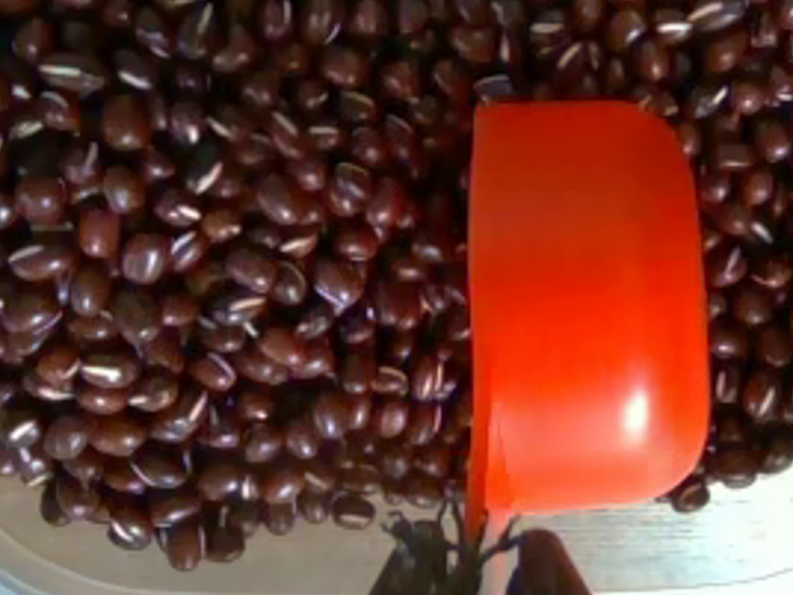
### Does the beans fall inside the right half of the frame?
no

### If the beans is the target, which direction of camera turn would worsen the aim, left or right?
right

